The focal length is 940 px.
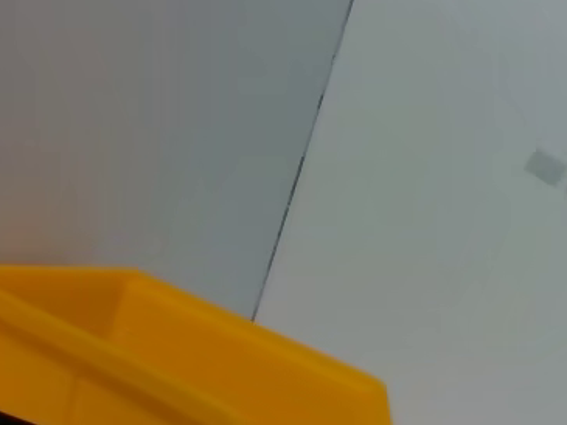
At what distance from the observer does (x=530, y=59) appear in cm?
74.9

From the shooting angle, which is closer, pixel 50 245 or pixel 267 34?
pixel 50 245

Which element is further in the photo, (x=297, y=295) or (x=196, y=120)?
(x=297, y=295)

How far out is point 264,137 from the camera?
75.0 centimetres

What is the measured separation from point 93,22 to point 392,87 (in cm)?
33.5

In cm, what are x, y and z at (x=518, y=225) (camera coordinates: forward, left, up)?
(75.6, -18.9, -1.1)

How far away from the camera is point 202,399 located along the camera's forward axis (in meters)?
0.392

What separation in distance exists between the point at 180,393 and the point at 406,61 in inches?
18.27

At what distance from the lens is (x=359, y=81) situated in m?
0.806

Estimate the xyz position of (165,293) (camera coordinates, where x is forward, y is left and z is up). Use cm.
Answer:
(57.4, 7.1, -4.9)

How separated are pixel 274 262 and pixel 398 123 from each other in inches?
6.57

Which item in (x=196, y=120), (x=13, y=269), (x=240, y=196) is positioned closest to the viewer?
(x=13, y=269)

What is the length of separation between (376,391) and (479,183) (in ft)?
1.027

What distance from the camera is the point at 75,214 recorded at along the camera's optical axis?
56.5 cm

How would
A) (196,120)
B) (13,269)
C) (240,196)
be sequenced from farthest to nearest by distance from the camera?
(240,196)
(196,120)
(13,269)

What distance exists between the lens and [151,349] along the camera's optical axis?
56.6 centimetres

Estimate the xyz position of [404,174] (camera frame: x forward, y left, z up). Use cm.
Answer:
(79.2, -10.2, 3.2)

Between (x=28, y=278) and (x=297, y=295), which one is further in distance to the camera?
(x=297, y=295)

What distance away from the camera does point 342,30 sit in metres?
0.807

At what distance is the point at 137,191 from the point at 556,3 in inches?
14.45

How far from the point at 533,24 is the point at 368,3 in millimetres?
140

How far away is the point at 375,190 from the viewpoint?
80.3cm

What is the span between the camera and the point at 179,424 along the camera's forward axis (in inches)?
15.80
